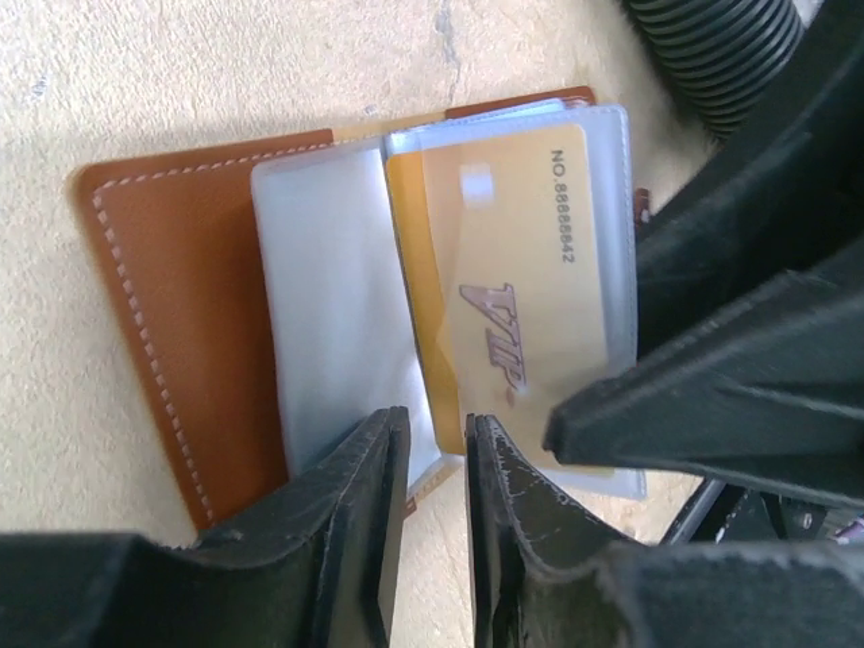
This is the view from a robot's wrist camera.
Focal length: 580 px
The gap between the jaw tips and the card holder at column 165, row 212 is about 8 centimetres.
